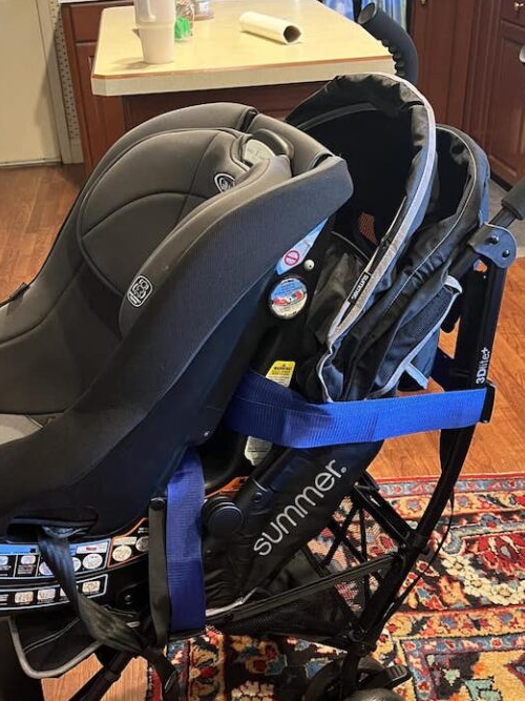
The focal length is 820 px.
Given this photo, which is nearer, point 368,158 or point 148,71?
point 368,158

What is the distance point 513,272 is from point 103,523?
237 centimetres

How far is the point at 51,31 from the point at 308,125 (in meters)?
3.59

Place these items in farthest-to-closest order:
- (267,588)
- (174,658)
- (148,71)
(148,71), (174,658), (267,588)

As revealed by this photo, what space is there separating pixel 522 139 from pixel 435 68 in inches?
28.3

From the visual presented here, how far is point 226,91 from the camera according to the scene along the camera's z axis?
2.18m

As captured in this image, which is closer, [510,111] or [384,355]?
[384,355]

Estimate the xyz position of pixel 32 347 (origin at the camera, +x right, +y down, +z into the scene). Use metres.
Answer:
(-0.38, -0.01, 1.31)

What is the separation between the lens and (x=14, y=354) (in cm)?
131

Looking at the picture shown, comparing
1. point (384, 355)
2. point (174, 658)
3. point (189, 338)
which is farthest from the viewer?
point (174, 658)

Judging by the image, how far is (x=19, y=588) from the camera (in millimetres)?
999

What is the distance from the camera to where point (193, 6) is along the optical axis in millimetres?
2602

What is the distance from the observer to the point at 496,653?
1.55 meters

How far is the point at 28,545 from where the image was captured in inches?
38.5

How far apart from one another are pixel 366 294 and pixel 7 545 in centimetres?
53

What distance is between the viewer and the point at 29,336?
1.32m

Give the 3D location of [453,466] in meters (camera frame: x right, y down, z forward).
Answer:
(0.27, 0.17, 1.19)

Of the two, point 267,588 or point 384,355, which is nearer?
point 384,355

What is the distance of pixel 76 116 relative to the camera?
14.7 feet

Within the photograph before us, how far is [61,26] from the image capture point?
4331 millimetres

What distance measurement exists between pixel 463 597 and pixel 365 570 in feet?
1.88

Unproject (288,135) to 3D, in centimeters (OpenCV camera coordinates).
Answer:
(3, -28, 108)

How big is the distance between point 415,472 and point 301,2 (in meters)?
1.70
